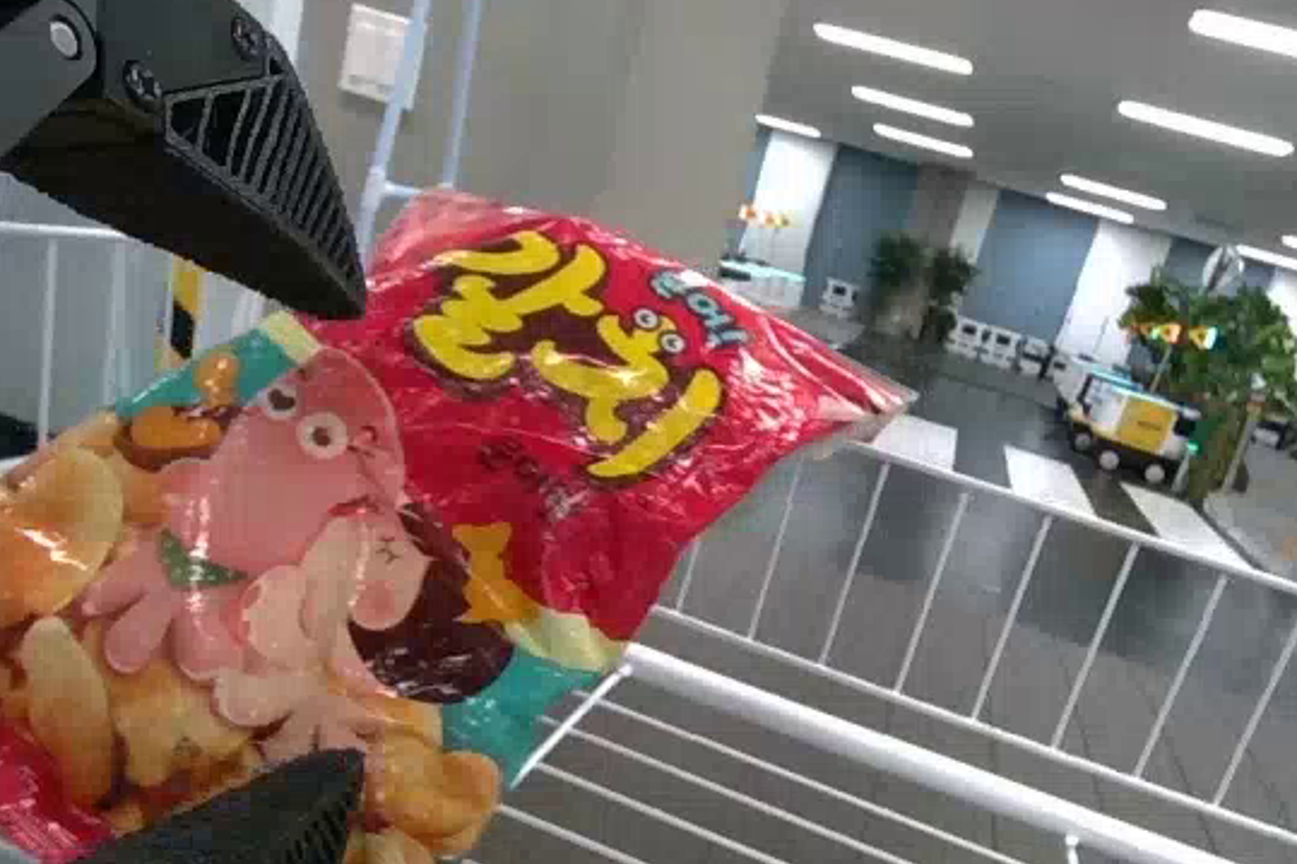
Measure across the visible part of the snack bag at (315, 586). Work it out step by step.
Real size ≈ 18.1 cm
Edge pixels: (86, 848), (621, 238)
Apparent size = √((621 - 86)² + (848 - 238)²) = 811 px
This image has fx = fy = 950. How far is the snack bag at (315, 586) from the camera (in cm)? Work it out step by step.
Distance = focal length · real size / apparent size = 950 · 18.1 / 811 = 21.2 cm
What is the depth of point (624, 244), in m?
0.249
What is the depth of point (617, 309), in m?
0.237
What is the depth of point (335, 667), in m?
0.196
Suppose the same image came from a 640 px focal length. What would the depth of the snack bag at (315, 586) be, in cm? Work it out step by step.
Distance = focal length · real size / apparent size = 640 · 18.1 / 811 = 14.3 cm
